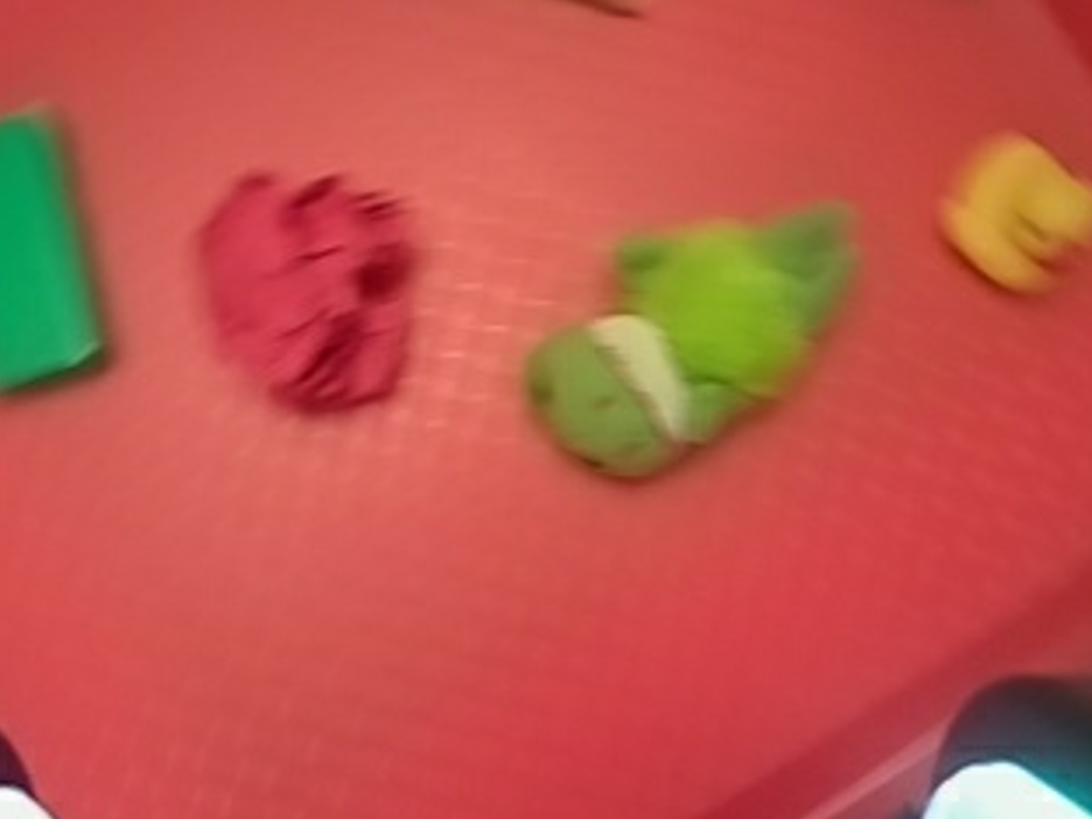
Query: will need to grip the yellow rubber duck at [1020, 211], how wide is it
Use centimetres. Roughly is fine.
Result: My estimate is 3 cm.
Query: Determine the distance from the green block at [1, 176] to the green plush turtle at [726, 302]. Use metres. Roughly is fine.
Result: Approximately 0.16 m.
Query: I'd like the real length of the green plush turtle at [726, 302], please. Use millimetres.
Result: Roughly 67 mm at its longest.
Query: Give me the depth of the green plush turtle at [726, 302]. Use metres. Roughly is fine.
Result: Maybe 0.24 m.
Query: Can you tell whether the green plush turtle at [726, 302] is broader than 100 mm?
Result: no
